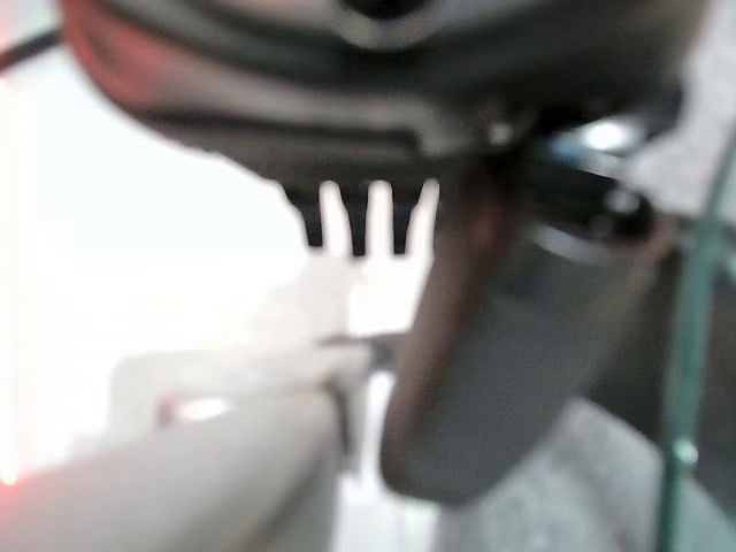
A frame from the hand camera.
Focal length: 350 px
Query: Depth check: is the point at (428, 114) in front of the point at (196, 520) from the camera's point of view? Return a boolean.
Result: true
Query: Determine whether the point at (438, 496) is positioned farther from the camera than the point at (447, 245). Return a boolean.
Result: true
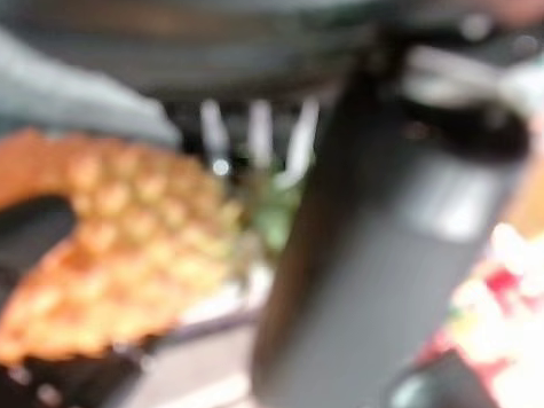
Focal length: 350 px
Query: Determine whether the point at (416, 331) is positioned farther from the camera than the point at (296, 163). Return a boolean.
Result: false
